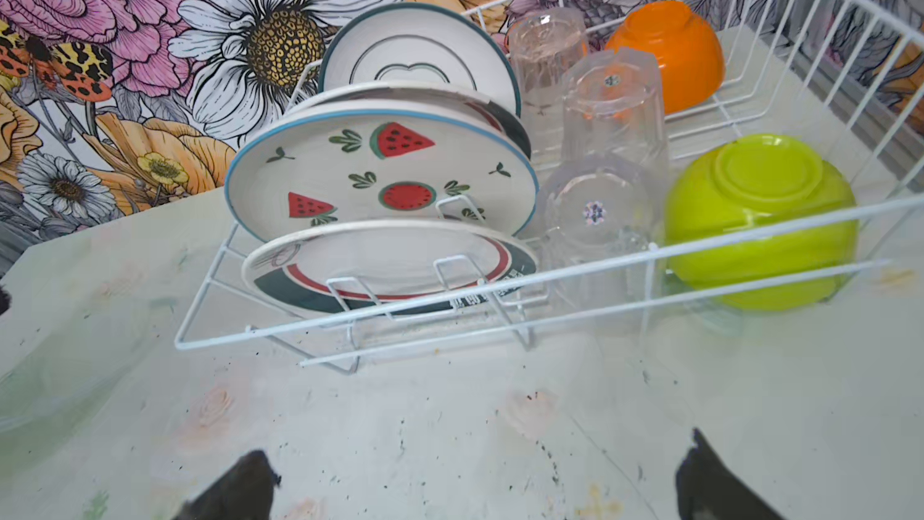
(1) remaining TCP advance to the dish rack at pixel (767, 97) (inches)? Answer in a sentence.
Solution: The forward distance from the fingertips along the gripper's pointing direction to the dish rack is 13.2 inches.
(2) Which way to the green bowl at pixel (763, 181) from the tool tip, left or right? Answer in a sentence.
Solution: The green bowl at pixel (763, 181) is positioned to the gripper's right.
(3) What's the left-right and up-down distance between where the gripper is pointing and the orange bowl at pixel (660, 30) (inches)? Answer in a sentence.
Solution: In the wrist camera view, aligning the jaws with the orange bowl at pixel (660, 30) takes a move of 6.5 inches right and 3.0 inches up.
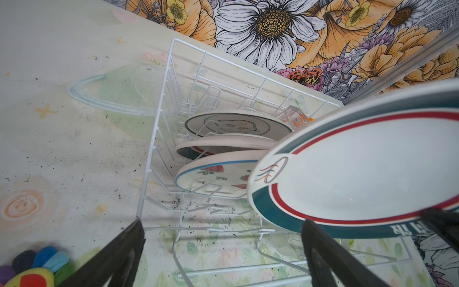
(4) remaining TCP advance to the blue-rimmed plate at pixel (357, 172) (inches)? Answer in a sentence.
Solution: The forward distance from the fingertips along the gripper's pointing direction to the blue-rimmed plate at pixel (357, 172) is 1.4 inches.
(5) Which way to the dish rack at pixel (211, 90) from the tool tip, left or right? Tell me briefly.
Solution: The dish rack is positioned to the gripper's left.
(6) What's the left-right and up-down distance between where the gripper is pointing and the blue-rimmed plate at pixel (357, 172) (inches)? Answer in a sentence.
Solution: In the wrist camera view, aligning the jaws with the blue-rimmed plate at pixel (357, 172) takes a move of 4.0 inches right and 0.4 inches up.
